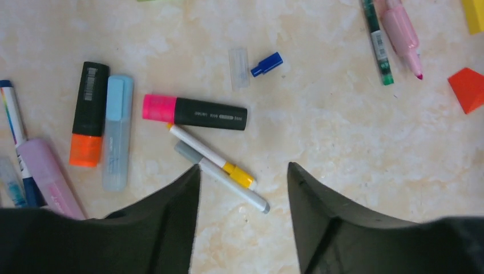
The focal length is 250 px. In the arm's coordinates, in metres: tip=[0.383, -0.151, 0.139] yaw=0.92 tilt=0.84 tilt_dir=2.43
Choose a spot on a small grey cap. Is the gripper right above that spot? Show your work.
Small grey cap: pixel (184, 148)
Where the gripper would land: (239, 151)
Offset right in the image ~ -0.058 m
Offset up in the image ~ 0.004 m
Image right, in the arm's axes = (cos(yaw), sin(yaw)) = (cos(0.92), sin(0.92)) = (0.606, 0.796)
Image up, in the arm's axes = (-sin(yaw), cos(yaw)) = (-0.796, 0.606)
Move = offset right * image right + offset up * image up = -0.058 * (0.606, 0.796) + 0.004 * (-0.796, 0.606) = (-0.038, -0.044) m
Goal = tip + move = (0.383, -0.151) + (-0.038, -0.044) = (0.345, -0.195) m
Distance to move = sqrt((-0.038)**2 + (-0.044)**2) = 0.058 m
Lined up (within 0.02 m)? 0.058 >= 0.02, so no
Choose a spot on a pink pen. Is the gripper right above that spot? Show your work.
Pink pen: pixel (397, 24)
Where the gripper would land: (239, 151)
Offset right in the image ~ 0.159 m
Offset up in the image ~ 0.131 m
Image right, in the arm's axes = (cos(yaw), sin(yaw)) = (cos(0.92), sin(0.92)) = (0.606, 0.796)
Image up, in the arm's axes = (-sin(yaw), cos(yaw)) = (-0.796, 0.606)
Move = offset right * image right + offset up * image up = 0.159 * (0.606, 0.796) + 0.131 * (-0.796, 0.606) = (-0.008, 0.206) m
Goal = tip + move = (0.383, -0.151) + (-0.008, 0.206) = (0.375, 0.055) m
Distance to move = sqrt((-0.008)**2 + 0.206**2) = 0.206 m
Lined up (within 0.02 m)? 0.206 >= 0.02, so no
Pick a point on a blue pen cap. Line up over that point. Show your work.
Blue pen cap: pixel (116, 125)
Where the gripper would land: (239, 151)
Offset right in the image ~ -0.123 m
Offset up in the image ~ 0.027 m
Image right, in the arm's axes = (cos(yaw), sin(yaw)) = (cos(0.92), sin(0.92)) = (0.606, 0.796)
Image up, in the arm's axes = (-sin(yaw), cos(yaw)) = (-0.796, 0.606)
Move = offset right * image right + offset up * image up = -0.123 * (0.606, 0.796) + 0.027 * (-0.796, 0.606) = (-0.096, -0.082) m
Goal = tip + move = (0.383, -0.151) + (-0.096, -0.082) = (0.287, -0.233) m
Distance to move = sqrt((-0.096)**2 + (-0.082)**2) = 0.126 m
Lined up before the move (within 0.02 m)? 0.126 >= 0.02, so no
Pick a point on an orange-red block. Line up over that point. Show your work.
Orange-red block: pixel (466, 81)
Where the gripper would land: (239, 151)
Offset right in the image ~ 0.249 m
Offset up in the image ~ 0.078 m
Image right, in the arm's axes = (cos(yaw), sin(yaw)) = (cos(0.92), sin(0.92)) = (0.606, 0.796)
Image up, in the arm's axes = (-sin(yaw), cos(yaw)) = (-0.796, 0.606)
Move = offset right * image right + offset up * image up = 0.249 * (0.606, 0.796) + 0.078 * (-0.796, 0.606) = (0.089, 0.245) m
Goal = tip + move = (0.383, -0.151) + (0.089, 0.245) = (0.472, 0.094) m
Distance to move = sqrt(0.089**2 + 0.245**2) = 0.261 m
Lined up before the move (within 0.02 m)? 0.261 >= 0.02, so no
